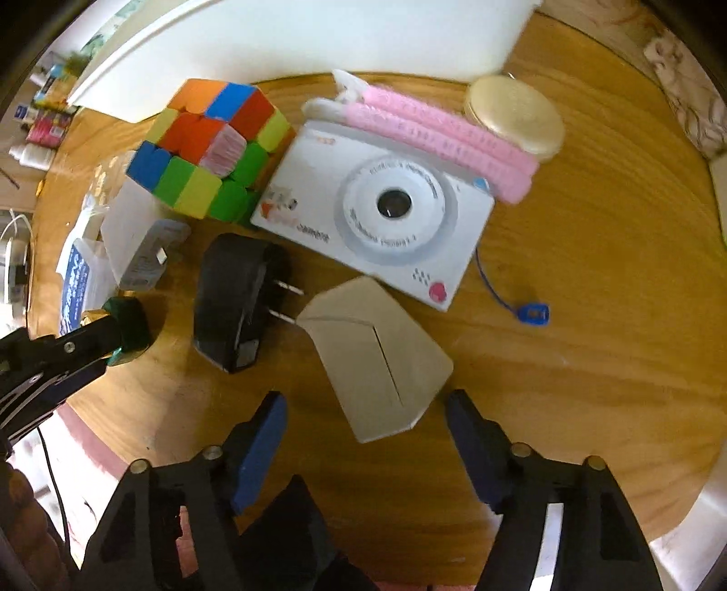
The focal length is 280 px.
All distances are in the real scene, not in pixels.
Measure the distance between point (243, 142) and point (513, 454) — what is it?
0.469ft

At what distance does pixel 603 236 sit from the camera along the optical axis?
103 millimetres

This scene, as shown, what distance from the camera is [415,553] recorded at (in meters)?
0.130

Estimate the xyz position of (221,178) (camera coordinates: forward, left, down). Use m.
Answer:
(0.087, 0.057, -0.055)

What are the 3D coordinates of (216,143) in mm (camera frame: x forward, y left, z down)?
(73, 53, -62)

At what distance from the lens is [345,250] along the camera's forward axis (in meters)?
0.102

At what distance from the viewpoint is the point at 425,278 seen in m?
0.099

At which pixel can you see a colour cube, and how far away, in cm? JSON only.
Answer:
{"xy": [210, 149], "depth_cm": 7.2}

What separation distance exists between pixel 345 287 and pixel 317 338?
2.1 cm

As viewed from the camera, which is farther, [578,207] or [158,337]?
[158,337]

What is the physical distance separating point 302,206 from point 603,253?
0.487ft

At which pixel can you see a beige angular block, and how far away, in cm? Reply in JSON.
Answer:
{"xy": [377, 355], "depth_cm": 9.9}

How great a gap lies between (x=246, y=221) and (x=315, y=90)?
0.088 meters

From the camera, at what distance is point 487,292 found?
0.115 metres

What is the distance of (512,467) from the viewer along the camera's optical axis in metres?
0.068

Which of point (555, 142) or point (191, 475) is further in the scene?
point (555, 142)

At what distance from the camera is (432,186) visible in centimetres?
9.2

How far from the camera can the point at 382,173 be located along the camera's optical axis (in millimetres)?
93

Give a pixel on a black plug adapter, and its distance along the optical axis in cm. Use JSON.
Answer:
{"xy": [236, 299], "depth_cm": 10.4}

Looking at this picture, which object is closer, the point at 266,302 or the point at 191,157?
the point at 191,157

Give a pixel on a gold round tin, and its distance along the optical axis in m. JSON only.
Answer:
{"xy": [516, 115], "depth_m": 0.090}
